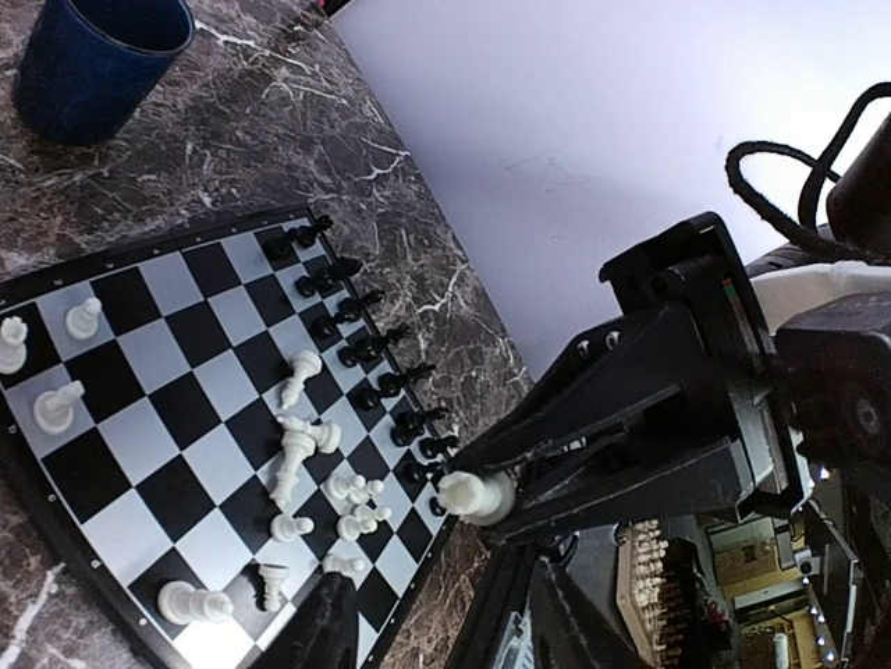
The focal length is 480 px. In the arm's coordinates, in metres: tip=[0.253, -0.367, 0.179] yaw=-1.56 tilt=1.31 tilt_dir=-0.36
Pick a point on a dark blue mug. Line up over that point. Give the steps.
Dark blue mug: pixel (98, 55)
Going straight down, the gripper lands at: (188, 602)
Gap right in the image ≈ -0.154 m
Gap up in the image ≈ 0.189 m
Image right, in the arm's axes = (cos(yaw), sin(yaw)) = (cos(-1.56), sin(-1.56)) = (0.011, -1.000)
Image up, in the arm's axes = (-sin(yaw), cos(yaw)) = (1.000, 0.011)
Move = gap right × image right + gap up × image up = -0.154 × (0.011, -1.000) + 0.189 × (1.000, 0.011) = (0.187, 0.156) m
Target = tip + move = (0.253, -0.367) + (0.187, 0.156) = (0.440, -0.211) m
Distance to move = √(0.187² + 0.156²) = 0.244 m
Lined up already (within 0.02 m)? 0.244 ≥ 0.02, so no
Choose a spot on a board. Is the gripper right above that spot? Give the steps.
Board: pixel (146, 495)
Going straight down, the gripper lands at: (188, 602)
Gap right in the image ≈ -0.020 m
Gap up in the image ≈ 0.044 m
Image right, in the arm's axes = (cos(yaw), sin(yaw)) = (cos(-1.56), sin(-1.56)) = (0.011, -1.000)
Image up, in the arm's axes = (-sin(yaw), cos(yaw)) = (1.000, 0.011)
Move = gap right × image right + gap up × image up = -0.020 × (0.011, -1.000) + 0.044 × (1.000, 0.011) = (0.044, 0.020) m
Target = tip + move = (0.253, -0.367) + (0.044, 0.020) = (0.297, -0.347) m
Distance to move = √(0.044² + 0.020²) = 0.048 m
Lined up (within 0.02 m)? 0.048 ≥ 0.02, so no
